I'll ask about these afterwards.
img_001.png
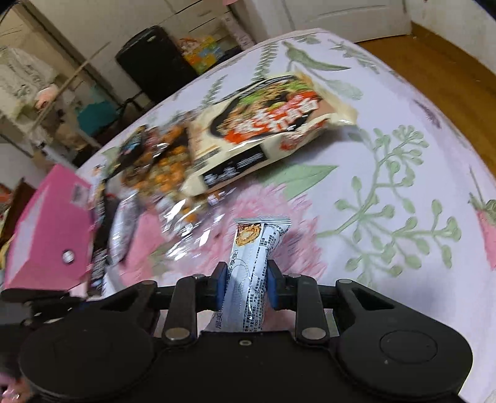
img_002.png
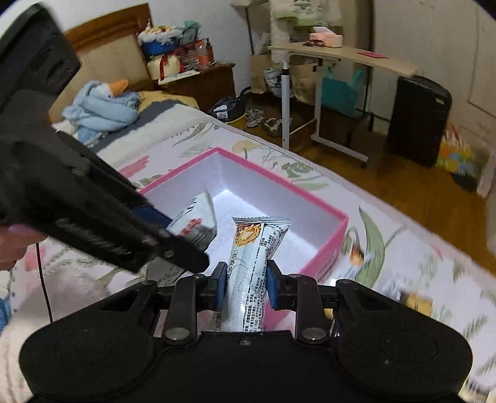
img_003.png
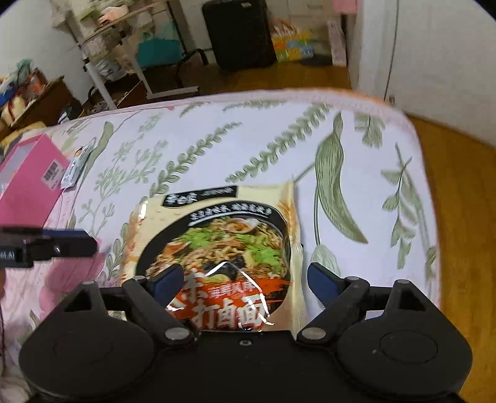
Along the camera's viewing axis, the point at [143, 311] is 0.066 m out.
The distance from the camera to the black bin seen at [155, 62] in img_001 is 1.203 m.
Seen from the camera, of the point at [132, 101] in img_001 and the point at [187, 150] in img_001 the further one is the point at [132, 101] in img_001.
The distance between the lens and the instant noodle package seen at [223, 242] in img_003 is 0.174 m.
